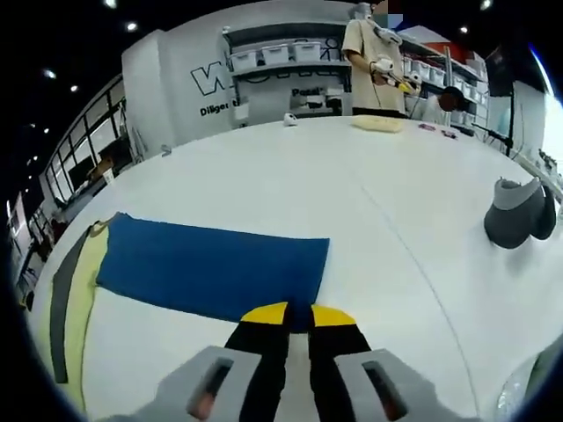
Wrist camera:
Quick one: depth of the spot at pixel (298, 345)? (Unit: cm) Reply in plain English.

It's roughly 10.3 cm from the lens.

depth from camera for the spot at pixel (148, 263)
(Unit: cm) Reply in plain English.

Roughly 17.3 cm.

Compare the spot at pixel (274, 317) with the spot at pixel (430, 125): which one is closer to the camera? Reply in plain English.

The spot at pixel (274, 317) is closer to the camera.

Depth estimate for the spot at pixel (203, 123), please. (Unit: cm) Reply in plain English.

217.8 cm from the camera.

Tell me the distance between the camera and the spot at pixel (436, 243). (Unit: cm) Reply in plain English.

It's 14.9 cm away.

